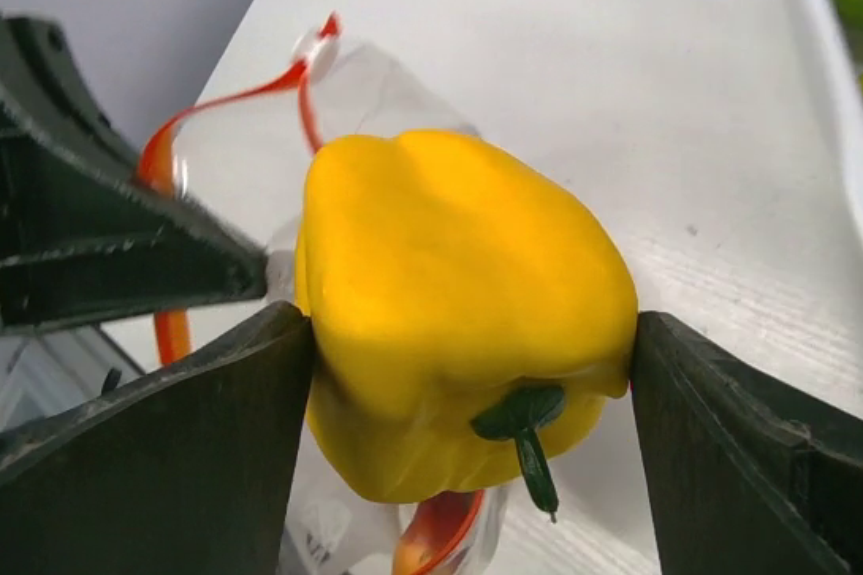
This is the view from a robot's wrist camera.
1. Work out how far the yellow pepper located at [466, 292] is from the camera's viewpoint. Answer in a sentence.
From the lens, the yellow pepper located at [466, 292] is about 125mm away.
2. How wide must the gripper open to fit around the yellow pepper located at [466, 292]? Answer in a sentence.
The real-world width of the yellow pepper located at [466, 292] is close to 64mm.
